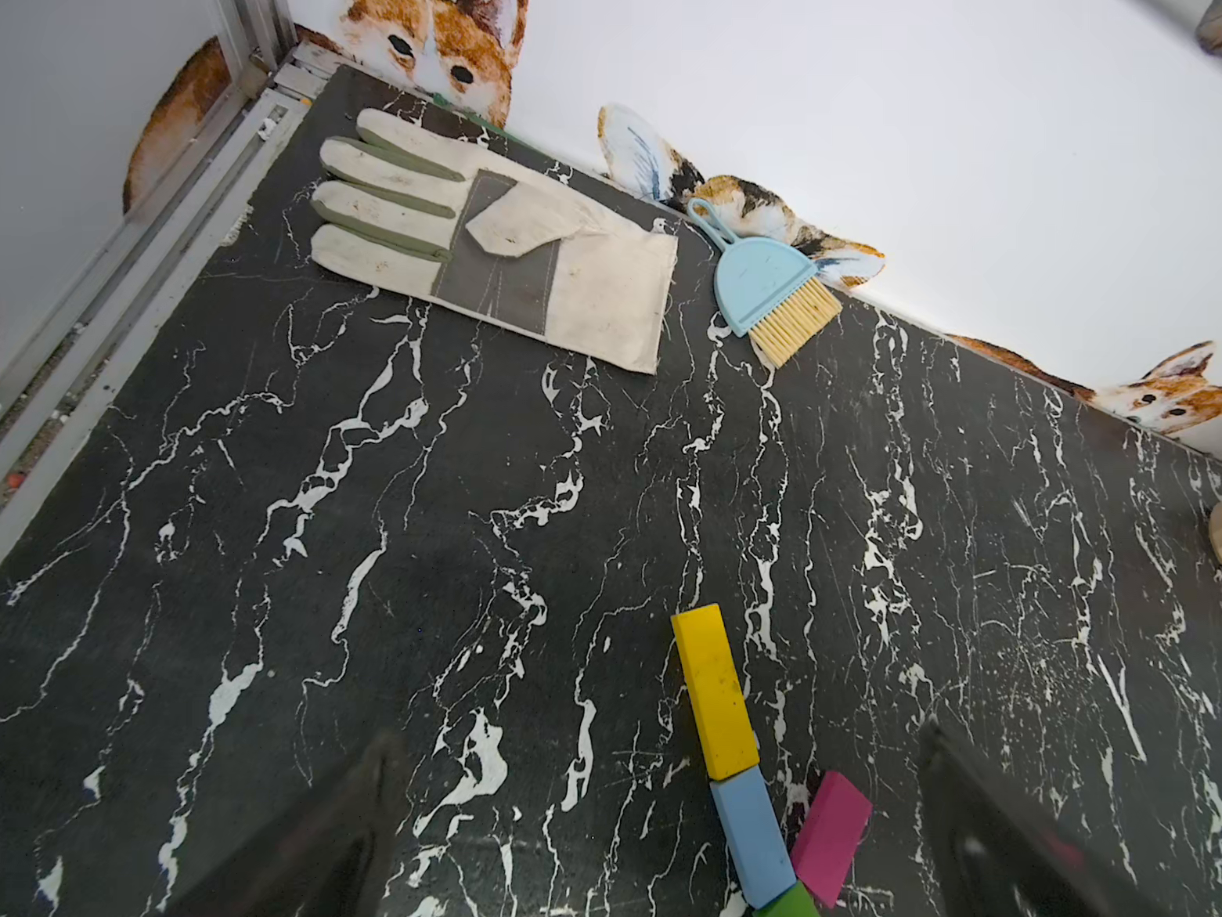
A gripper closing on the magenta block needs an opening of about 35 mm.
